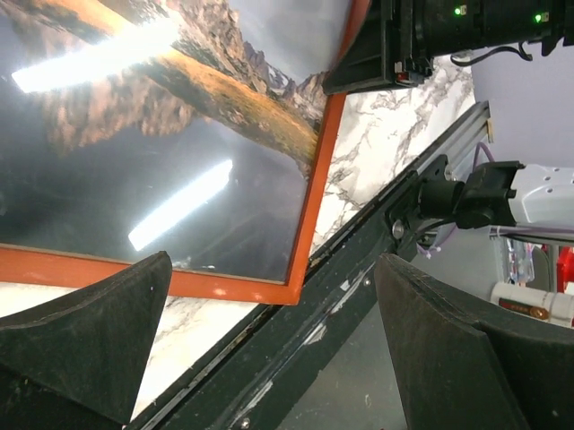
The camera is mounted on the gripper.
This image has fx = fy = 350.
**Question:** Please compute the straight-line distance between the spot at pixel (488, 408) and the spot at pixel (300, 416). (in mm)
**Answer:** ~423mm

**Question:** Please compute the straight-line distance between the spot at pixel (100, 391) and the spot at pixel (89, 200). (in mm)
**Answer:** ~198mm

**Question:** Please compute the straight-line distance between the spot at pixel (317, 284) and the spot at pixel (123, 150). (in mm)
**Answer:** ~269mm

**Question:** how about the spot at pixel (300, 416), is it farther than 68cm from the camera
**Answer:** no

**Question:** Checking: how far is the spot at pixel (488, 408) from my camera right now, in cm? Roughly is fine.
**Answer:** ~7cm

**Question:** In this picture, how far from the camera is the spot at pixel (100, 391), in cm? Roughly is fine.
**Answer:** ~9cm

